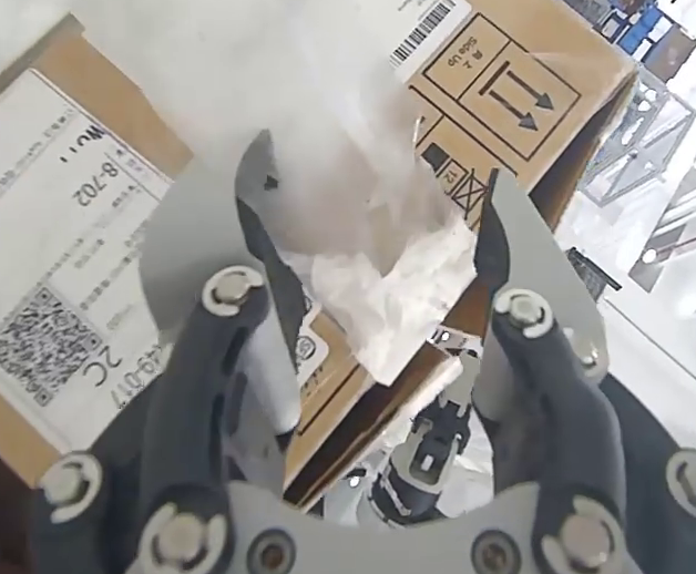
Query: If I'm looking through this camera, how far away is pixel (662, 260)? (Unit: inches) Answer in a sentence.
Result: It's about 233.7 inches away.
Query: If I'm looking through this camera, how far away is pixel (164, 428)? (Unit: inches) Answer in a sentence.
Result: It's about 3.1 inches away.
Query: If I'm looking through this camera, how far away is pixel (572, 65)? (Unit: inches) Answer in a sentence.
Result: It's about 6.8 inches away.
